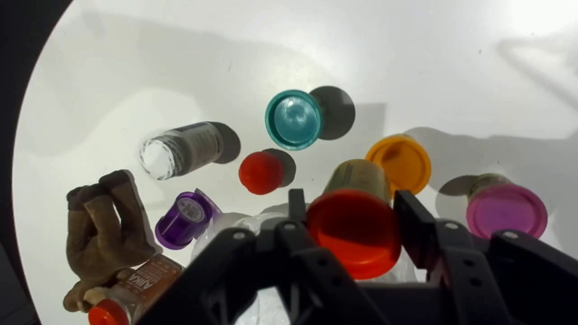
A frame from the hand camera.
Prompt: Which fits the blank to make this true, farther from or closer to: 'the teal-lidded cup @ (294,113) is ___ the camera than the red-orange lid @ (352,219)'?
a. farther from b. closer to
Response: a

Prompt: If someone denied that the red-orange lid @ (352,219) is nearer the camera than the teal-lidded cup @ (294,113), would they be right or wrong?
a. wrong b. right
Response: a

